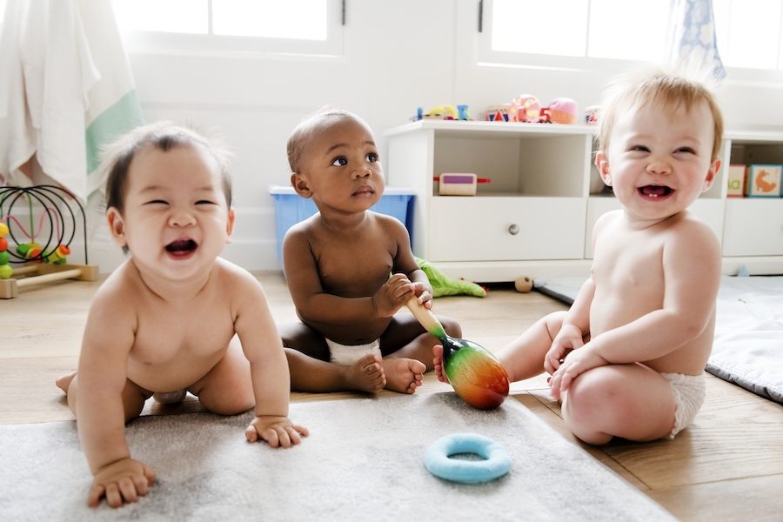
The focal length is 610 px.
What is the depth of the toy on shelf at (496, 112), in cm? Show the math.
Endpoints: (485, 113), (509, 112)
Actual size ≈ 8.4 cm
Apparent size = √((509 - 485)² + (113 - 112)²) = 24 px
Distance from the camera = focal length · actual size / apparent size = 610 · 8.4 / 24 = 213.5 cm
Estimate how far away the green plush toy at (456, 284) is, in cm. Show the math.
Endpoints: (415, 260), (486, 293)
Actual size ≈ 21.4 cm
Apparent size = √((486 - 415)² + (293 - 260)²) = 78 px
Distance from the camera = focal length · actual size / apparent size = 610 · 21.4 / 78 = 167.4 cm
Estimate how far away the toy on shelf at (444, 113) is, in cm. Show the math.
Endpoints: (410, 119), (470, 118)
Actual size ≈ 18.3 cm
Apparent size = √((470 - 410)² + (119 - 118)²) = 60 px
Distance from the camera = focal length · actual size / apparent size = 610 · 18.3 / 60 = 186.1 cm
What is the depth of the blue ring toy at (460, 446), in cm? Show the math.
Endpoints: (423, 459), (511, 459)
Actual size ≈ 9.4 cm
Apparent size = 511 - 423 = 88 px
Distance from the camera = focal length · actual size / apparent size = 610 · 9.4 / 88 = 65.2 cm
